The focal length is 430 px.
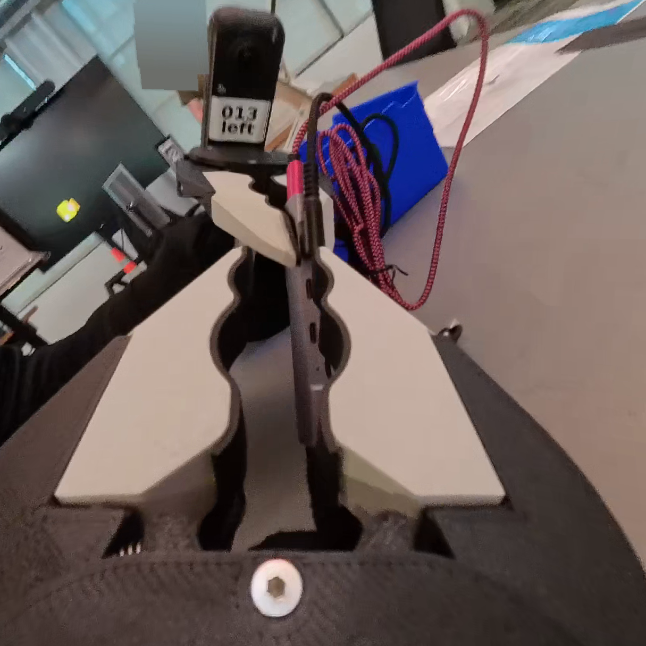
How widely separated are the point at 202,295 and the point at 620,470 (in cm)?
17.3

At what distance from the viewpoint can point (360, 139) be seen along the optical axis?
0.781 ft

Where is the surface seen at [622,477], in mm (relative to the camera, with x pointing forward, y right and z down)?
(179, 111, 57)

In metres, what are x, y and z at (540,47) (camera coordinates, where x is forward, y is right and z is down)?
(0.588, 0.292, -0.381)

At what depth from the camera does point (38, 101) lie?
293.5 centimetres

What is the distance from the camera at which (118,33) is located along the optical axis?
4.07 m

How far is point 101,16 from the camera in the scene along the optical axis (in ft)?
13.03

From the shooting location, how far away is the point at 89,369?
0.267ft

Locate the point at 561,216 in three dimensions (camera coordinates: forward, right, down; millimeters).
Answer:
(310, 162, -76)

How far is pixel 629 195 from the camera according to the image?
28.4cm

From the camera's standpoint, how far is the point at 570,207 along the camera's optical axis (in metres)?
0.31

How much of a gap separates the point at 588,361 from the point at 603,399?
0.02 metres

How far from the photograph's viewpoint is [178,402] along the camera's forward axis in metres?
0.08

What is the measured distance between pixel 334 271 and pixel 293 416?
22.7cm

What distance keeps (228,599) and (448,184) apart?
0.30 m

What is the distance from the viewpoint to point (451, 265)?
1.133 feet
